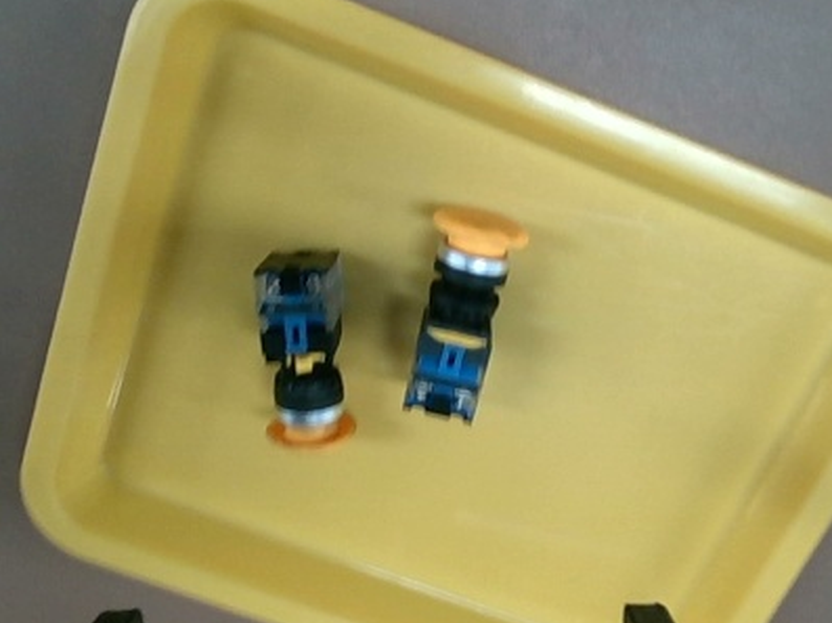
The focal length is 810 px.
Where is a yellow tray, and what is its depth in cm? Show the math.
Location: (715, 332)
Opposite edges: (80, 225), (827, 524)
Size in the image = sqrt((827 - 80)^2 + (524 - 225)^2) = 805 px
Physical size: about 32.9 cm
Depth = focal length * physical size / size in the image = 810 * 32.9 / 805 = 33.1 cm
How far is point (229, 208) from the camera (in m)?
0.337
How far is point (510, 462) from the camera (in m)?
0.370
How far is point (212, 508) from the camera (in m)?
0.384
